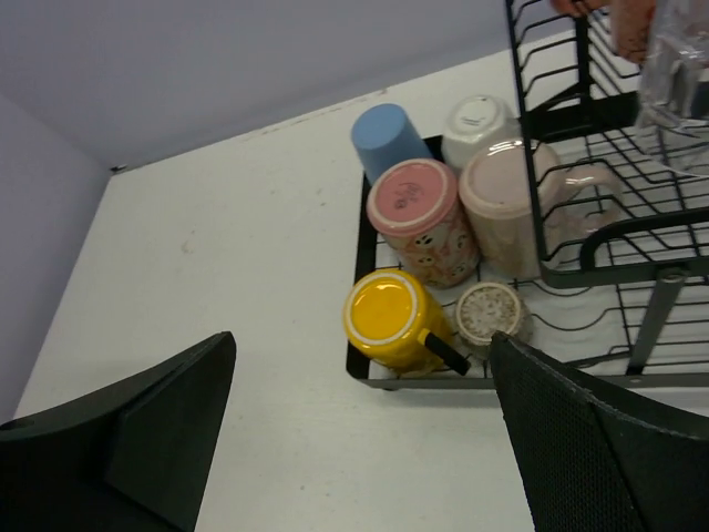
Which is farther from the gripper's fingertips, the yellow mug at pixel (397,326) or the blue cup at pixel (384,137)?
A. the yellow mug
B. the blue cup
B. the blue cup
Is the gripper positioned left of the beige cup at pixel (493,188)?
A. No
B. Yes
B. Yes
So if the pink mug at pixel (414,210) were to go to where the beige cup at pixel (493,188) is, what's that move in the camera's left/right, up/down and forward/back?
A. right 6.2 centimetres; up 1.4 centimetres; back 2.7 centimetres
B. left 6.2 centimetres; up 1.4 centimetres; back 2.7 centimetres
A. right 6.2 centimetres; up 1.4 centimetres; back 2.7 centimetres
